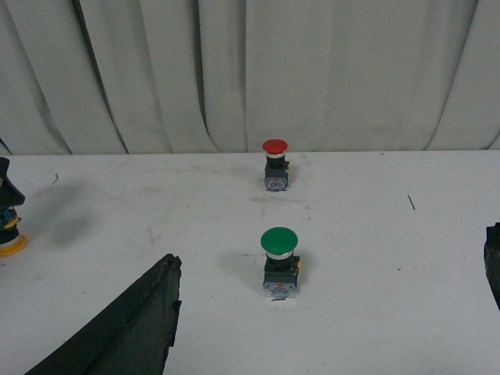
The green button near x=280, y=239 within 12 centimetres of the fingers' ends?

No.

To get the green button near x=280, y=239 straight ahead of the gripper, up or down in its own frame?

Down.

